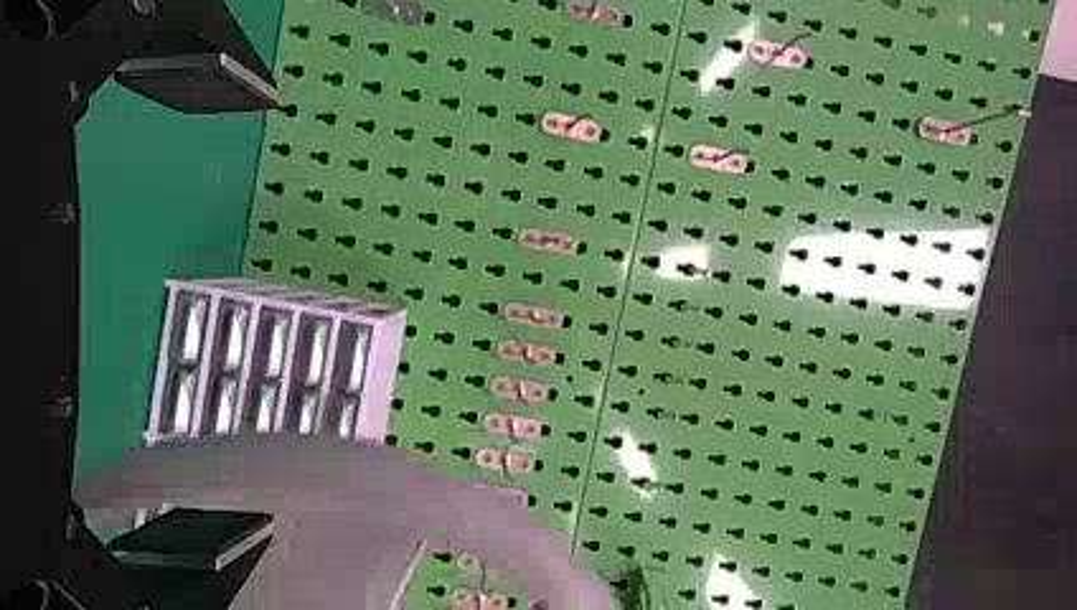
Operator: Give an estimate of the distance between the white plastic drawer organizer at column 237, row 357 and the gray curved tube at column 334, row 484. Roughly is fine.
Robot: ~18 inches
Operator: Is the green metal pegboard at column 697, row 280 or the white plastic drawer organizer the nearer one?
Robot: the white plastic drawer organizer
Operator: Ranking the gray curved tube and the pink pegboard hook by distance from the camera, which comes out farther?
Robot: the pink pegboard hook
